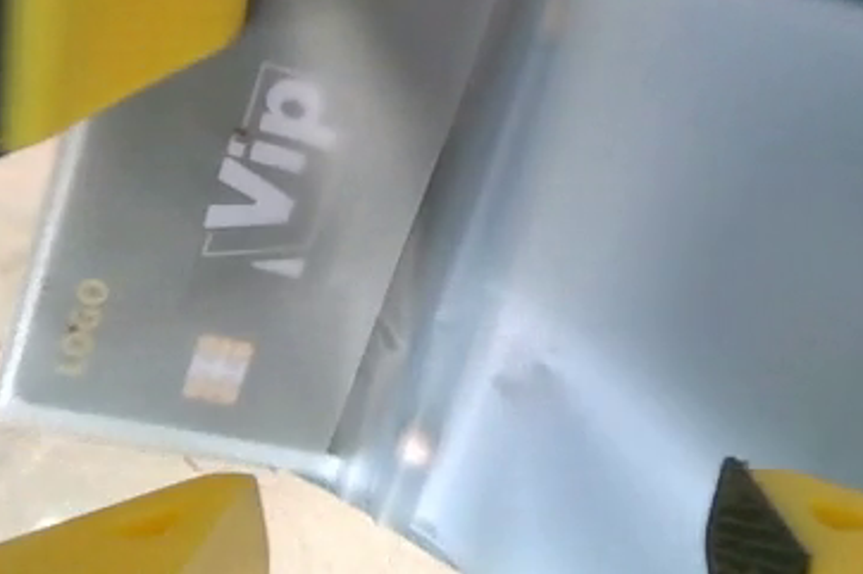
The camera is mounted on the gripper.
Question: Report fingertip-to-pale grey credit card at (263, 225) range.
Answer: Approx. 6.3 cm

